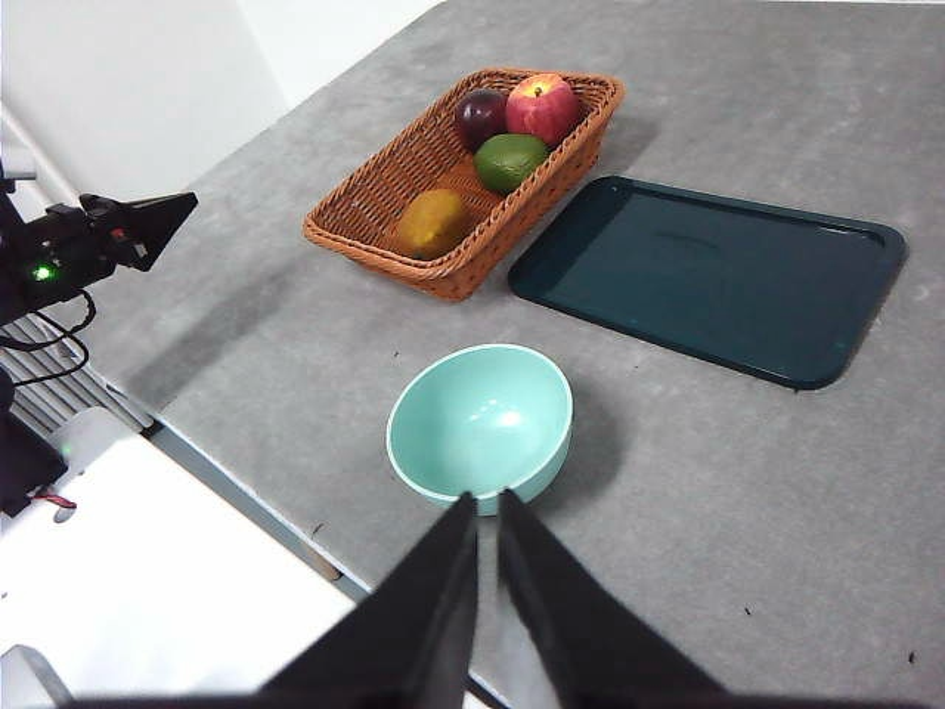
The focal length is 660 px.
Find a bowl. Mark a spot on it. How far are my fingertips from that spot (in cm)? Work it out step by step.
Where the fingertips would meet: at (489, 512), depth ≈ 12.3 cm
Bowl: at (480, 421), depth ≈ 46.2 cm
Ahead = object depth - fingertip depth = 46.2 - 12.3 = 33.9 cm
Right of the fingertips ≈ -0.4 cm
Down from the fingertips ≈ 1.8 cm
Straight-line distance = √(ahead² + right² + down²) = √(33.9² + (-0.4)² + 1.8²) = 34.0 cm
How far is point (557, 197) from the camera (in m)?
0.62
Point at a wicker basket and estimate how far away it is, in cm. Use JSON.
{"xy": [352, 222], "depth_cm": 64.3}
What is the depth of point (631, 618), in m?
0.08
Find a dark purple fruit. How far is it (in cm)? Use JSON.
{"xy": [477, 118], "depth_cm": 65.5}
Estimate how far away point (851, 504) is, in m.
0.37
